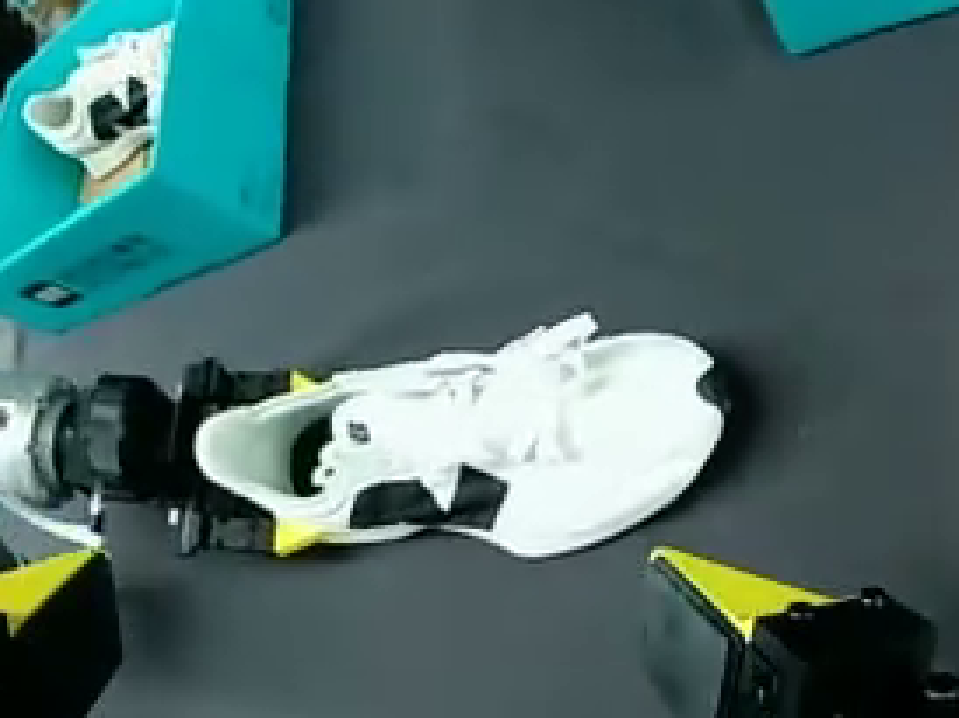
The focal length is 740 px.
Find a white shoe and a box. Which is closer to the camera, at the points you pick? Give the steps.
White shoe: pixel (544, 446), depth ≈ 34.1 cm
Box: pixel (54, 257), depth ≈ 61.7 cm
Depths: 34.1 < 61.7
Answer: white shoe
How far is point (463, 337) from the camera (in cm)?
47.1
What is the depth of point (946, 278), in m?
0.30
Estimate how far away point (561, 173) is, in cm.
46.1
